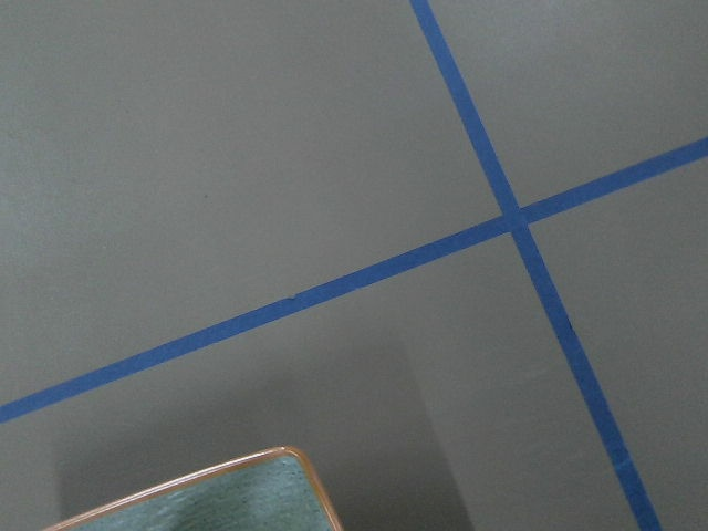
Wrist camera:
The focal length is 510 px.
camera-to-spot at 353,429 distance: 283 mm
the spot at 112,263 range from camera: 318 mm
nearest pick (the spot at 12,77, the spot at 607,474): The spot at 607,474
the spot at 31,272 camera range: 324 mm
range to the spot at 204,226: 313 mm
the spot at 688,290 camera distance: 272 mm
